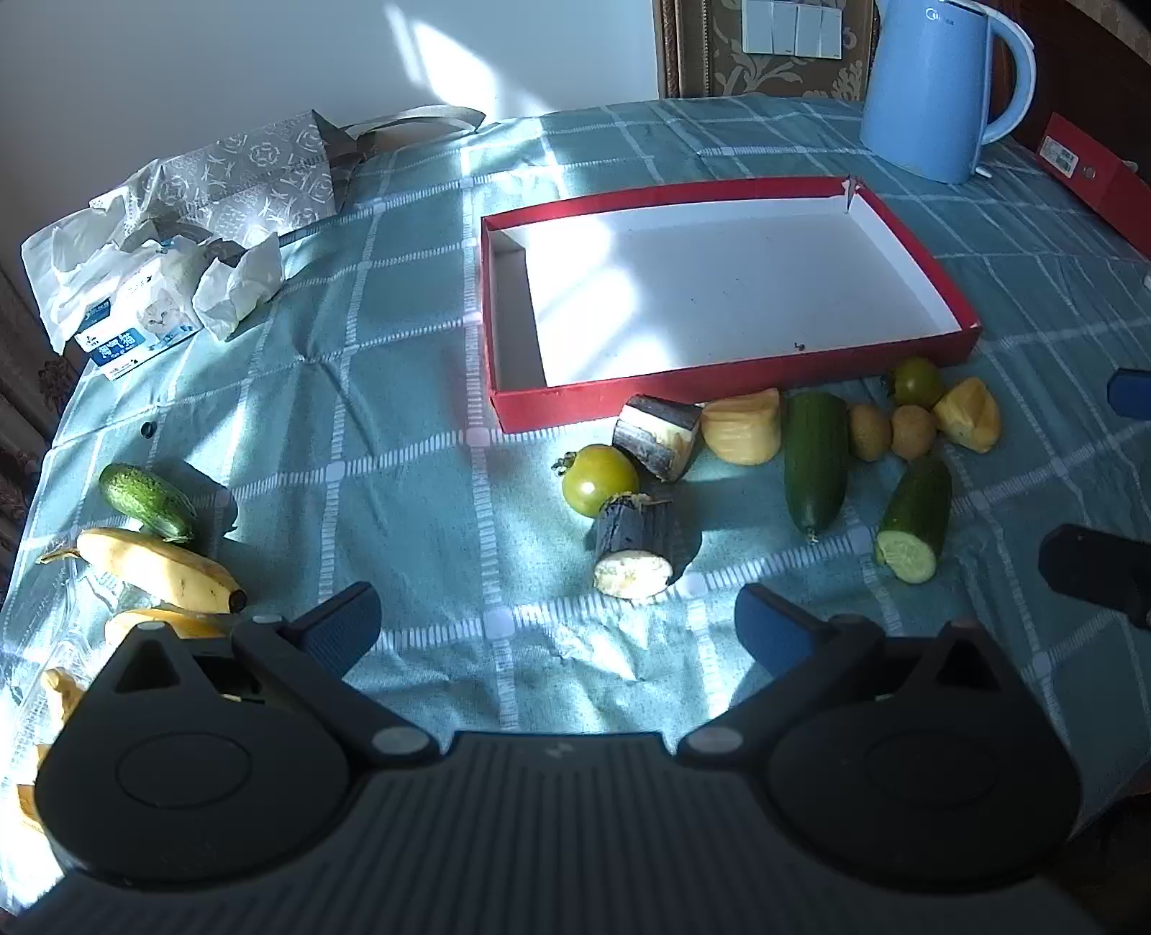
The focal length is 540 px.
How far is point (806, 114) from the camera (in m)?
0.525
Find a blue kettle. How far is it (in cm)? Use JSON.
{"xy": [929, 92], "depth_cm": 36.7}
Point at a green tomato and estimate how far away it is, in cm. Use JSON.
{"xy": [597, 472], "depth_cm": 24.2}
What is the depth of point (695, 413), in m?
0.254
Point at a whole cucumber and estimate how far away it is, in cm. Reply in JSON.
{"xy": [134, 491], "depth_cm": 26.9}
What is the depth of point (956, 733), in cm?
4.9
